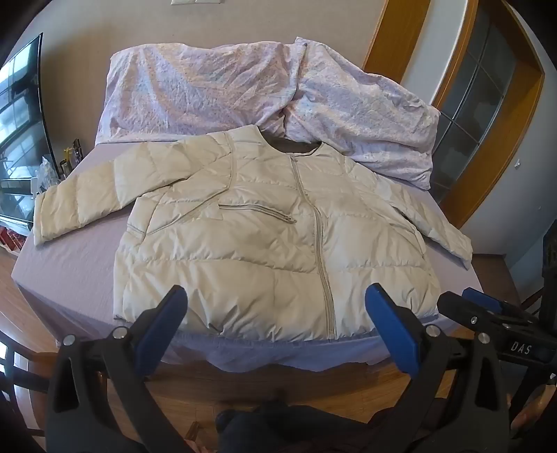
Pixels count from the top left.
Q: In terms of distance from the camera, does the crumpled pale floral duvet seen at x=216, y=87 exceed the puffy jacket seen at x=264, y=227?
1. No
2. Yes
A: 2
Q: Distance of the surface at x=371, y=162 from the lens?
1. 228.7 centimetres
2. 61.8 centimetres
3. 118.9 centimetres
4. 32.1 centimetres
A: 2
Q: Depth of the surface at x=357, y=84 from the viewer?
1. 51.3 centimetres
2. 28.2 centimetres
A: 1
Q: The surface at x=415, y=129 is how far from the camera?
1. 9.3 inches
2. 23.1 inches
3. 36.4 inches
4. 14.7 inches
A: 2
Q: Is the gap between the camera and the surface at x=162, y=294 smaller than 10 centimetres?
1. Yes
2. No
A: 2
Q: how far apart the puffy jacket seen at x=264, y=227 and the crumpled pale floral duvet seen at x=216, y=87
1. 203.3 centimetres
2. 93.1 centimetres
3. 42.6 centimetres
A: 3
